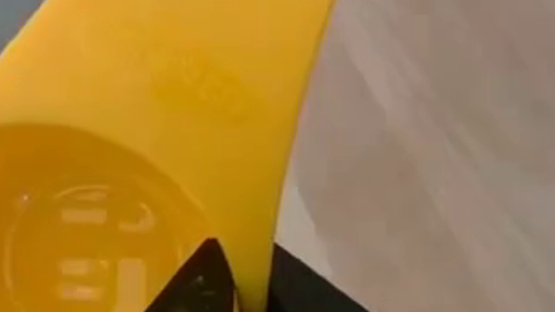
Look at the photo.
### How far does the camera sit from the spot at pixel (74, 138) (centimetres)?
Depth: 9.3 cm.

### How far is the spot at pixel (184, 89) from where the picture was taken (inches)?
Roughly 3.6 in from the viewpoint.

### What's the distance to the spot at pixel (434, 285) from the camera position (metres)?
It's 0.225 m away.

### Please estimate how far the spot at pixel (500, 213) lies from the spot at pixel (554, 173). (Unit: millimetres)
Estimated: 22 mm.

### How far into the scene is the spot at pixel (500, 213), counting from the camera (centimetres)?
Roughly 22.3 cm.

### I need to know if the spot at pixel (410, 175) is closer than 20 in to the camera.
yes

